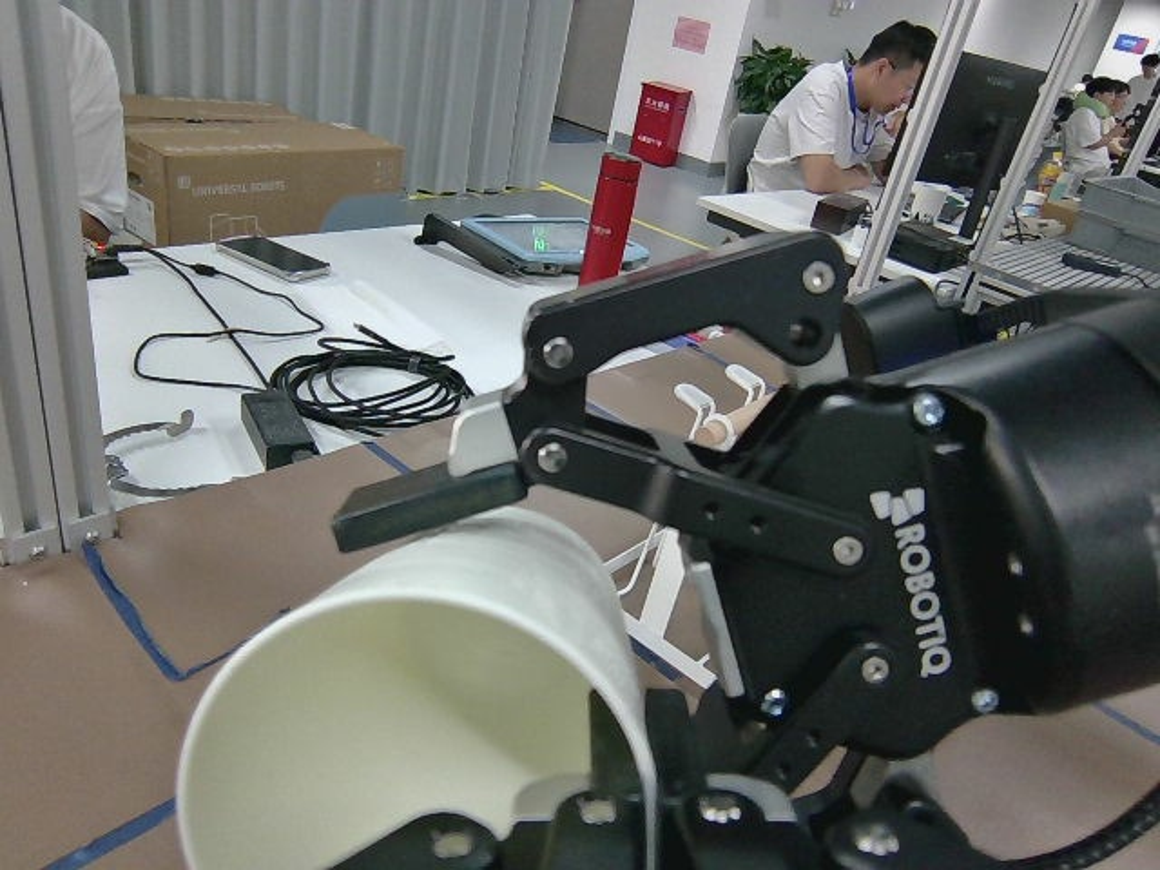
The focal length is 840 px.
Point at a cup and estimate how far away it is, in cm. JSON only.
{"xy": [425, 689], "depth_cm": 19.4}
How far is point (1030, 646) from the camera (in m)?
0.15
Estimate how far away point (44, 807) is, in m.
0.39
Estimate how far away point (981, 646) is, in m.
0.17
